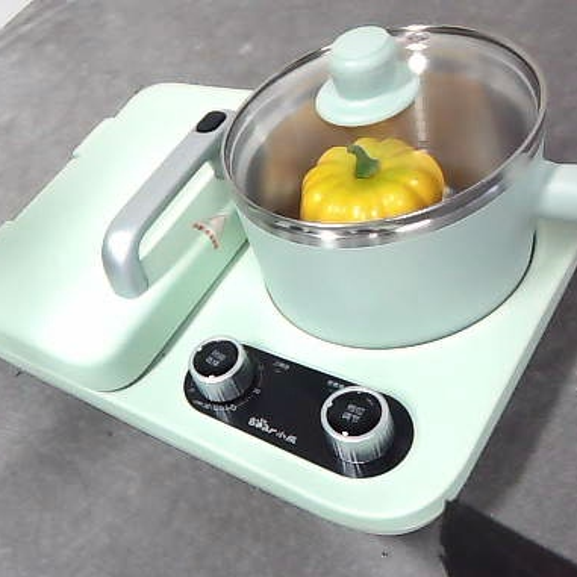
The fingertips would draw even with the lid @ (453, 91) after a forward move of 27cm.
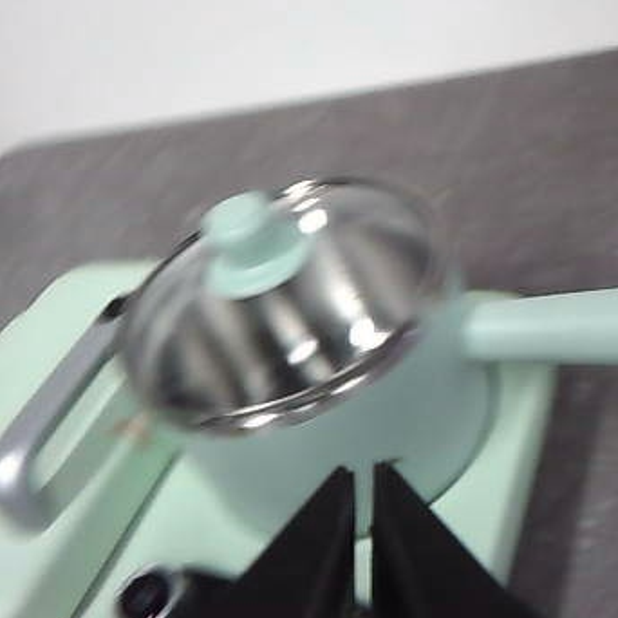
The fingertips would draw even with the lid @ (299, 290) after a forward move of 22cm.
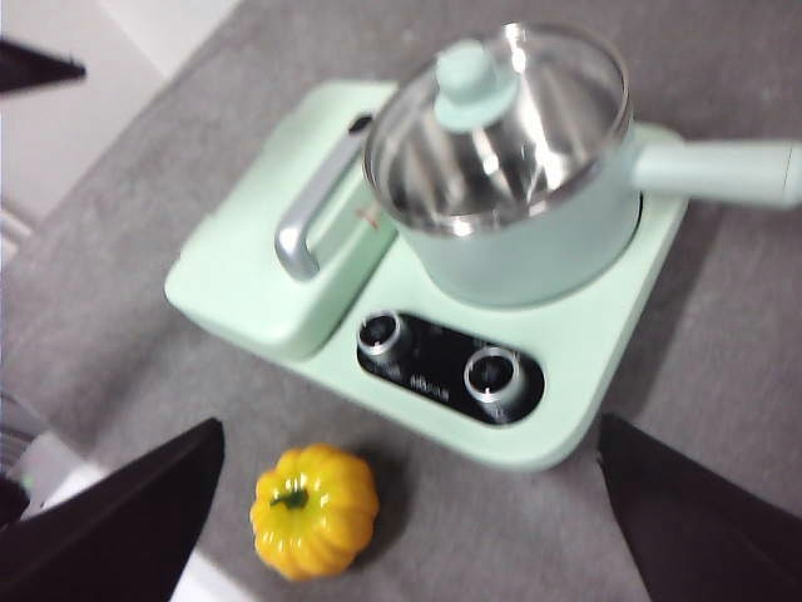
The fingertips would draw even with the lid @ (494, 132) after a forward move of 22cm.
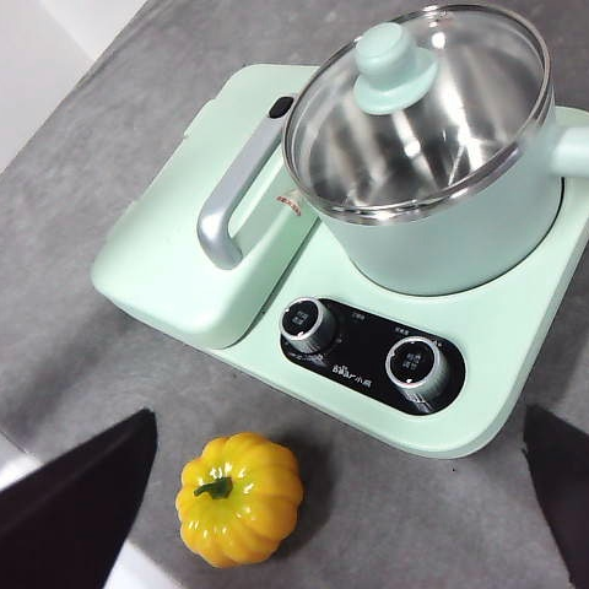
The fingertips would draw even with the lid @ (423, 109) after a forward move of 21cm.
